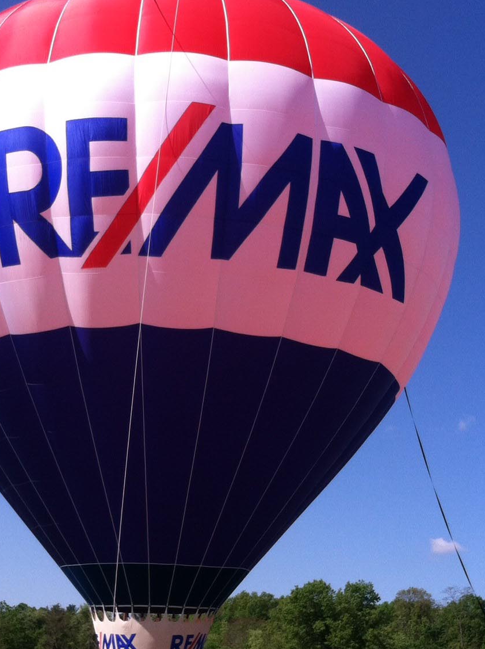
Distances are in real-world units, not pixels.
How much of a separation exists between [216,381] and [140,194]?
342 cm

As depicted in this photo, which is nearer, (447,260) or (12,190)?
(12,190)

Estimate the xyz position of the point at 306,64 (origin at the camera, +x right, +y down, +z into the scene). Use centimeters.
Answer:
(112, -465, 1741)

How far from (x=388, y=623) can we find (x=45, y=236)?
59.5 metres

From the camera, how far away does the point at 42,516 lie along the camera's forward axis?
56.5 ft

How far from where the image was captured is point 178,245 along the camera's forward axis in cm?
1583

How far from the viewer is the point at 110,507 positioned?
16.3 meters

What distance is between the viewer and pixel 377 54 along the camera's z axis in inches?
755

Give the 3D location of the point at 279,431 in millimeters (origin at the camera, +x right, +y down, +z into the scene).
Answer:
(658, 1927, 16869)

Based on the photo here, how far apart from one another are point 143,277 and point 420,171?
20.0 ft

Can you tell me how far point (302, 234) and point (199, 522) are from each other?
533 centimetres

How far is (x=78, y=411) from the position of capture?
16269 mm

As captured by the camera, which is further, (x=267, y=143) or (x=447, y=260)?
(x=447, y=260)

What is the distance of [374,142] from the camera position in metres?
17.5

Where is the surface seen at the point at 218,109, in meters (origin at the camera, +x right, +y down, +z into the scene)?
(-0.43, -3.67, 16.41)

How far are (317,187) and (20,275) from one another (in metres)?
5.35

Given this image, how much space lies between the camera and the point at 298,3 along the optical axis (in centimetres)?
1928

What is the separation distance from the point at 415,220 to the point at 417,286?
1.33 m

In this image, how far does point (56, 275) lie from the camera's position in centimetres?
1602

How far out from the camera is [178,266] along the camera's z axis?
15865 mm
